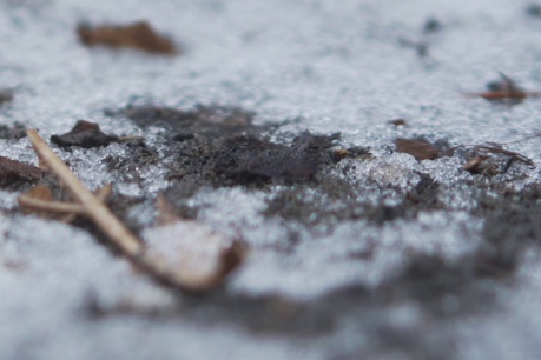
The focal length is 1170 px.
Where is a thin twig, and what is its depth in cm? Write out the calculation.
Pixel: (126, 235)
Edge pixels: (30, 141), (216, 286)
Size in pixels = sqrt((216 - 30)^2 + (286 - 141)^2) = 236 px
Actual size ≈ 2.9 cm
Distance from the camera = focal length * actual size / size in pixels = 1170 * 2.9 / 236 = 14.4 cm
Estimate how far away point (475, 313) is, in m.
0.13
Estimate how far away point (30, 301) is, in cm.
13.5
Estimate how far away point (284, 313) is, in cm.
13.2
